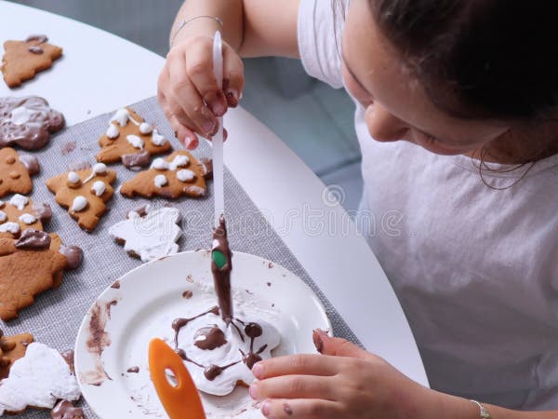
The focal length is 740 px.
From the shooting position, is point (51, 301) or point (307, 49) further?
point (307, 49)

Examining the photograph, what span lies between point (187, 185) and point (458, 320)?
0.43m

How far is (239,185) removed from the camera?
3.27ft

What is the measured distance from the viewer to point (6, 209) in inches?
38.0

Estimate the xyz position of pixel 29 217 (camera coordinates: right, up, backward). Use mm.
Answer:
(-321, -10, -947)

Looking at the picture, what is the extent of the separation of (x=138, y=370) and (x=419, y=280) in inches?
17.0

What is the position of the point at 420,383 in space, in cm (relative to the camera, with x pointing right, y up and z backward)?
(15, -19, -80)

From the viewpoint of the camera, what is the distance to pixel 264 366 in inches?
28.5

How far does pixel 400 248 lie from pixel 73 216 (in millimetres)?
447

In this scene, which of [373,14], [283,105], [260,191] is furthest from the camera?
[283,105]

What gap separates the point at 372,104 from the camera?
0.73m

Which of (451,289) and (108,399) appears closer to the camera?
(108,399)

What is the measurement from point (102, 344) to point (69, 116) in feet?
1.41

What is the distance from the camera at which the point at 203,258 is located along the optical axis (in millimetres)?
872

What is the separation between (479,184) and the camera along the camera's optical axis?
0.91 metres

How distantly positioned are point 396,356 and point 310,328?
0.33 feet

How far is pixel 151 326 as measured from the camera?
0.83 metres

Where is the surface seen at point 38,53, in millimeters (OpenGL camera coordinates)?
(-377, 244, -1155)

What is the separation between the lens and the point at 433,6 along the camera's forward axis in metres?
0.58

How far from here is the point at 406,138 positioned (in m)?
0.76

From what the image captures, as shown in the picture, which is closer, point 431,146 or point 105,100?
point 431,146

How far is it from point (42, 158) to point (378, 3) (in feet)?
1.94

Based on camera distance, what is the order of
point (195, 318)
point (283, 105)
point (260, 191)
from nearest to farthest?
point (195, 318), point (260, 191), point (283, 105)
